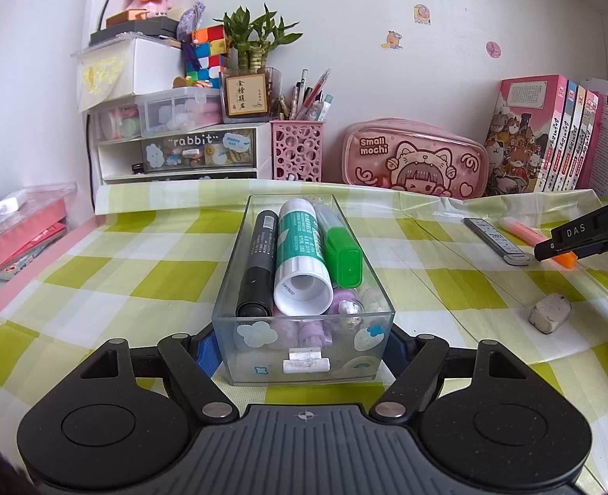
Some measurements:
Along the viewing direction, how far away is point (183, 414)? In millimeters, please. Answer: Somewhere near 56 mm.
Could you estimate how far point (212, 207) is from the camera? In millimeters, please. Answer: About 317 mm from the camera.
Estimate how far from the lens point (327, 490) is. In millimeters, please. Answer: Its depth is about 37 mm.
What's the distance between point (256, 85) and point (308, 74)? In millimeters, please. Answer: Roughly 101 mm in a straight line.
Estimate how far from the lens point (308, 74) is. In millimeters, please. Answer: Close to 401 mm.
